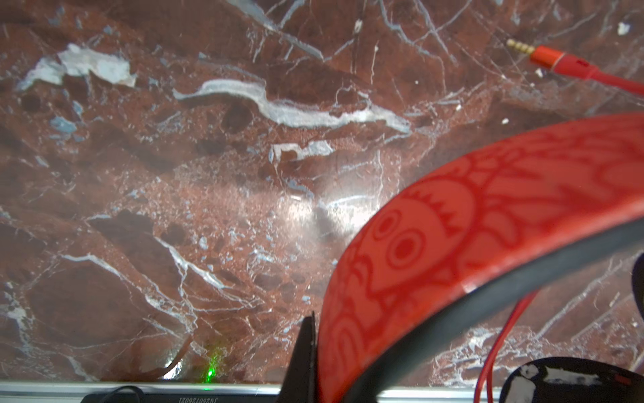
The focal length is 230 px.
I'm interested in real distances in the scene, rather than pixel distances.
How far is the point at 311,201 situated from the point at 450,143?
0.09 meters

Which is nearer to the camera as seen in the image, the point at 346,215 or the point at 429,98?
the point at 429,98

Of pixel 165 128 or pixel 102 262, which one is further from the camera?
pixel 102 262

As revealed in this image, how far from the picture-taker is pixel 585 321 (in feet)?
0.68

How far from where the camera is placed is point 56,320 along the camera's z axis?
169mm

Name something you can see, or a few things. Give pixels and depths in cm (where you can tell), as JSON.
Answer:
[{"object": "dark housing", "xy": [139, 395]}, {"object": "headband", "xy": [435, 244]}, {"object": "counter", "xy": [209, 175], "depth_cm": 13.3}]

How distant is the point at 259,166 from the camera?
0.437 ft

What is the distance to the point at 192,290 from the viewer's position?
16.5cm

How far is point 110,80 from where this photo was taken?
11.2cm

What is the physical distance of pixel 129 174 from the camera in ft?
0.43

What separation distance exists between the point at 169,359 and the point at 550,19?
0.33 m

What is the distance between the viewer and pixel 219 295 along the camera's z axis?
169 mm

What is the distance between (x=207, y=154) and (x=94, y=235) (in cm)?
9.3

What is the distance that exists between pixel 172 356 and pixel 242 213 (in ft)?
0.48

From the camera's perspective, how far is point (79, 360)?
0.19m

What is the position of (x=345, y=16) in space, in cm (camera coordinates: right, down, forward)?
(1.2, -8.2, 10.8)

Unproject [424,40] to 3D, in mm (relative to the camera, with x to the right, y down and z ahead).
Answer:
(52, -75, 114)

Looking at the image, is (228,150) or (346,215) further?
(346,215)
